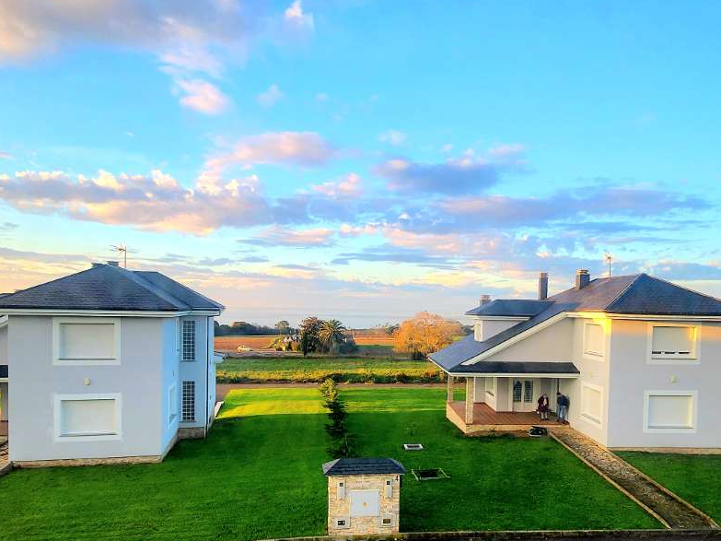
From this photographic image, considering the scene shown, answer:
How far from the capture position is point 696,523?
1157 cm

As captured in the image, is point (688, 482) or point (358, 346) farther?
point (358, 346)

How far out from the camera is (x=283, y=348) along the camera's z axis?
4673 cm

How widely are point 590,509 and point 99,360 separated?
1487 centimetres

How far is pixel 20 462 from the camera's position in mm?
15500

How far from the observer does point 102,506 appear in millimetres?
12451

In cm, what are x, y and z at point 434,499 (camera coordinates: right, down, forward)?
(200, 621, 1303)

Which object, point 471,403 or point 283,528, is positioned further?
point 471,403

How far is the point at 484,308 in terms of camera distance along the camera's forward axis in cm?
2531

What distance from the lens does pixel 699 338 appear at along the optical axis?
1764cm

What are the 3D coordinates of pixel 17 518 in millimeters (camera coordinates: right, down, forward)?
(-8035, 5926, 11696)

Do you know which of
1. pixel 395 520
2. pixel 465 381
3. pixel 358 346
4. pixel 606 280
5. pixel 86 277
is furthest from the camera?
pixel 358 346

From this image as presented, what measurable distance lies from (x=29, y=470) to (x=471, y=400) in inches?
603

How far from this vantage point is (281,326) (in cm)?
5890

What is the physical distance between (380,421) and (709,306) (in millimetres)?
13687

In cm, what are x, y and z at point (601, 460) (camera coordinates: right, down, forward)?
(809, 645, 1622)

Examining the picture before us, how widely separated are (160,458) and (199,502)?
4278 millimetres

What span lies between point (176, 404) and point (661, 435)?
58.1 ft

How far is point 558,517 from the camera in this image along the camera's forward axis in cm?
1177

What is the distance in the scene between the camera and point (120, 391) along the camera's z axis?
16120 millimetres

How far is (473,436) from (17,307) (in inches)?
638

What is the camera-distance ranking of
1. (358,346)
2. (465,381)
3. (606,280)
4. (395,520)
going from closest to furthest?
(395,520) → (606,280) → (465,381) → (358,346)

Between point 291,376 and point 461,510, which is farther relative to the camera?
point 291,376
